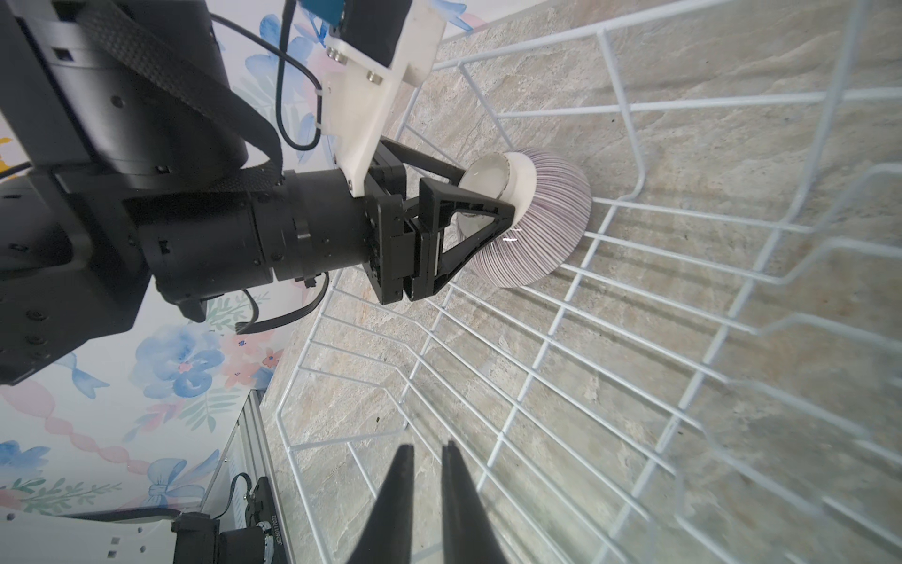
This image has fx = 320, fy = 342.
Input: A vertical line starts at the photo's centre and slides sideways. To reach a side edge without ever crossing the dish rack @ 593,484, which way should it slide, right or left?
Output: left
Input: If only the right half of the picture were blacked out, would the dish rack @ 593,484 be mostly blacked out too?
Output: yes
